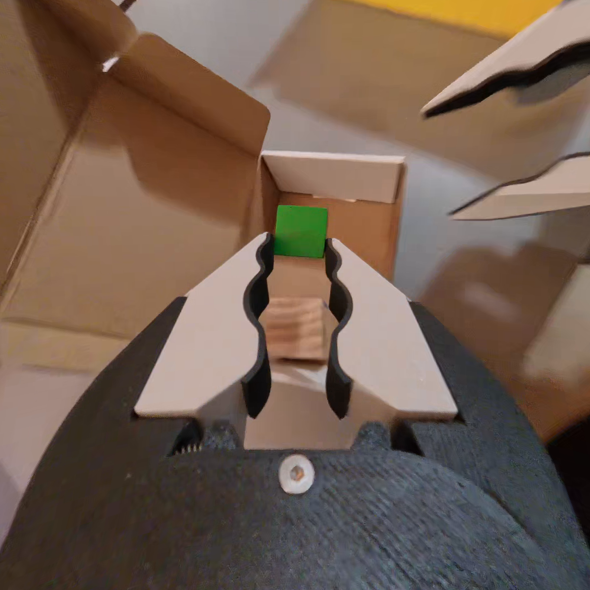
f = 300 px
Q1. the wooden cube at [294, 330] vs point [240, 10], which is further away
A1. Point [240, 10], I'd say.

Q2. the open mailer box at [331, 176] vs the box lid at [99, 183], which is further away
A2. The open mailer box, I'd say.

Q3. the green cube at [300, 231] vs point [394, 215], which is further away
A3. Point [394, 215], I'd say.

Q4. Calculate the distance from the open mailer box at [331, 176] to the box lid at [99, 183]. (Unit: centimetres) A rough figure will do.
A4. Estimated: 15 cm.

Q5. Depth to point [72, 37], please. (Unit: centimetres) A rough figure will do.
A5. I'd estimate 15 cm.

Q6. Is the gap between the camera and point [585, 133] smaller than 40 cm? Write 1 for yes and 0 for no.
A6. 1

